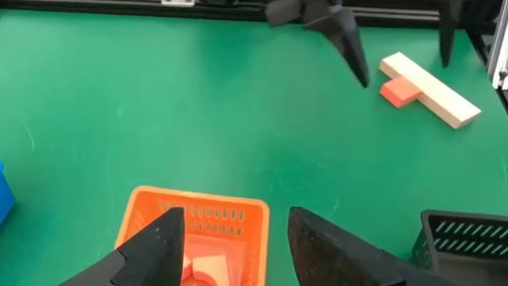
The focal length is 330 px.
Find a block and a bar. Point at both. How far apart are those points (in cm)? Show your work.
Block: pixel (398, 92), depth ~ 37.6 cm
Bar: pixel (431, 89), depth ~ 37.4 cm
Difference across the image ~ 3.8 cm
Depth difference = 37.6 - 37.4 = 0.2 cm
Straight-line distance = sqrt(difference across the image**2 + depth difference**2) = sqrt(3.8**2 + 0.2**2) = 3.8 cm
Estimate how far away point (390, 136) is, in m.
0.360
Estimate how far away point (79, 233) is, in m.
0.314
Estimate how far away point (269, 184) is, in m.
0.335
